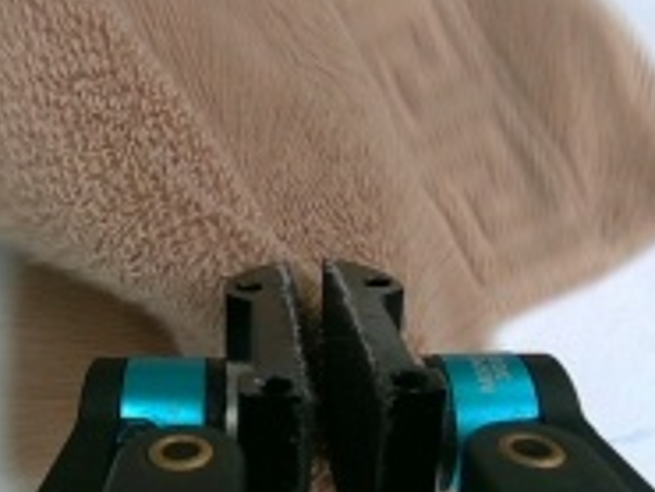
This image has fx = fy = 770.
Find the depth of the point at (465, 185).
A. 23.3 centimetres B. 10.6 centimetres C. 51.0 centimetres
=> A
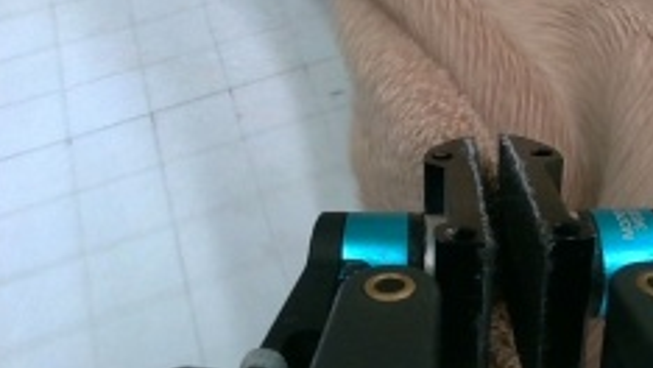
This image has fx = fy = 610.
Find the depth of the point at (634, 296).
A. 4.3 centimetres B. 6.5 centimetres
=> B
